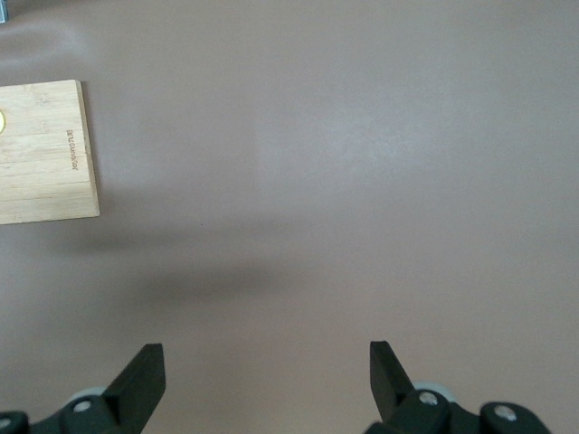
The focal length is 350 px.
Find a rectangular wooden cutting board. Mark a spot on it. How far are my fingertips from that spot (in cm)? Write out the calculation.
Where the fingertips would meet: at (268, 345), depth ≈ 16.4 cm
Rectangular wooden cutting board: at (47, 174), depth ≈ 61.4 cm
Forward = object depth − fingertip depth = 61.4 − 16.4 = 45.0 cm
Right of the fingertips ≈ -42.1 cm
Down from the fingertips ≈ -13.8 cm
Straight-line distance = √(forward² + right² + down²) = √(45.0² + (-42.1)² + (-13.8)²) = 63.1 cm
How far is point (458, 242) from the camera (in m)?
0.610
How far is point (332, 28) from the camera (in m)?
0.577
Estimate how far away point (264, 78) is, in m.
0.593
